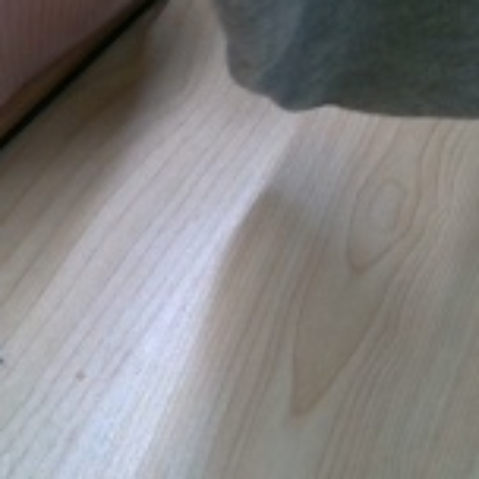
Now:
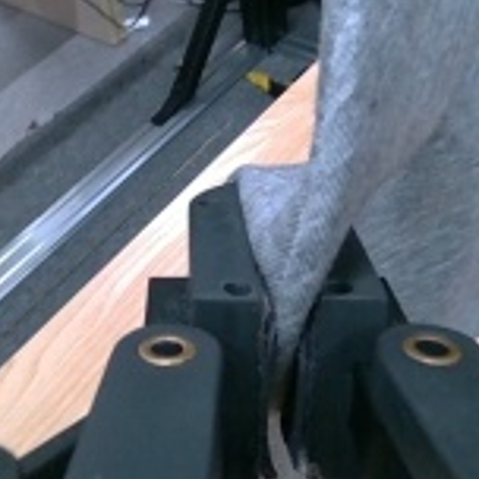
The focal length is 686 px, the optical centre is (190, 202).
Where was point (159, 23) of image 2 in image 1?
out of view
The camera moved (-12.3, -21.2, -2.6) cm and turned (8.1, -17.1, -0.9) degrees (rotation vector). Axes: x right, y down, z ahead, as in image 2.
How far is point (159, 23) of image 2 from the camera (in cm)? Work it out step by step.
In image 1: out of view, so can't triangulate
Depth ≈ 175.4 cm
